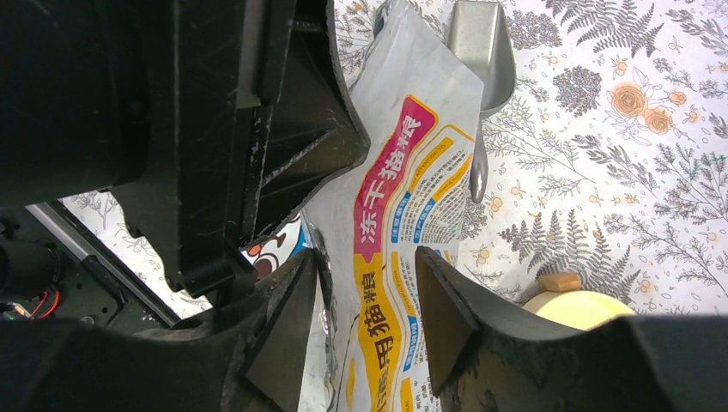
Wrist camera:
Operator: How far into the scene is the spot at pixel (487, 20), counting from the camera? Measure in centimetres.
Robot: 43.0cm
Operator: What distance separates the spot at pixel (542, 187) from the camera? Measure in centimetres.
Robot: 41.8cm
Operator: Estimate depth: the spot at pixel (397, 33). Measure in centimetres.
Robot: 15.5cm
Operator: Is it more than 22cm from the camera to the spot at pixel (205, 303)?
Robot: yes
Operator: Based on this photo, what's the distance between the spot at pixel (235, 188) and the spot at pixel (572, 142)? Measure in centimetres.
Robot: 43.5cm
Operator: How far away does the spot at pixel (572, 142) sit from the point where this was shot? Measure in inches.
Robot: 16.7in
